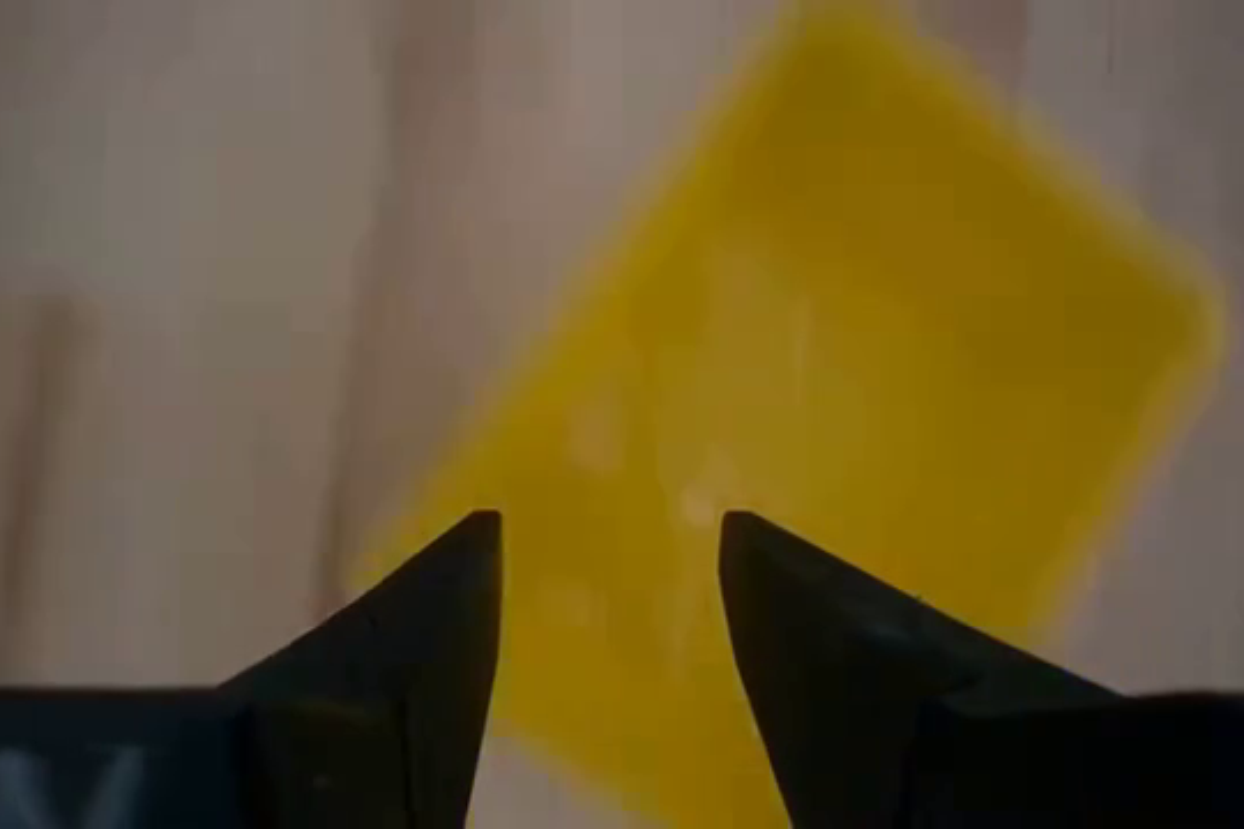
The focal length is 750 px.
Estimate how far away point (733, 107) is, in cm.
23.5
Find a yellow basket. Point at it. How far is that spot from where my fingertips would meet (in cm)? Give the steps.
Where the fingertips would meet: at (623, 552), depth: about 11.0 cm
Yellow basket: at (883, 348), depth: about 23.9 cm
Ahead = object depth - fingertip depth = 23.9 - 11.0 = 12.9 cm
Right of the fingertips: about 9.6 cm
Down from the fingertips: about -4.2 cm
Distance = sqrt(ahead^2 + right^2 + down^2) = sqrt(12.9^2 + 9.6^2 + (-4.2)^2) = 16.6 cm
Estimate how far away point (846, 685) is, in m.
0.071
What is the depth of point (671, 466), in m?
0.226
